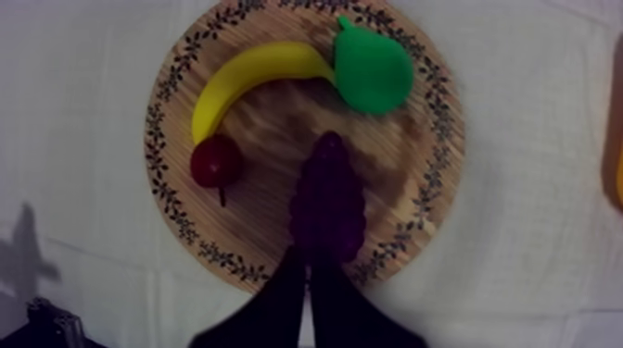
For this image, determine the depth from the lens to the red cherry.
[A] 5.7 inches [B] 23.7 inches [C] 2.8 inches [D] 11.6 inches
[D] 11.6 inches
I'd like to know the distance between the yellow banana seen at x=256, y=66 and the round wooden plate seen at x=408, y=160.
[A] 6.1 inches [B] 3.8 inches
[A] 6.1 inches
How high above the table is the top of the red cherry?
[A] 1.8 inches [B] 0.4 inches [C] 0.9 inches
[A] 1.8 inches
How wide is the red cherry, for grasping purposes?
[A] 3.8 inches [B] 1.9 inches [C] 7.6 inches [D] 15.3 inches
[B] 1.9 inches
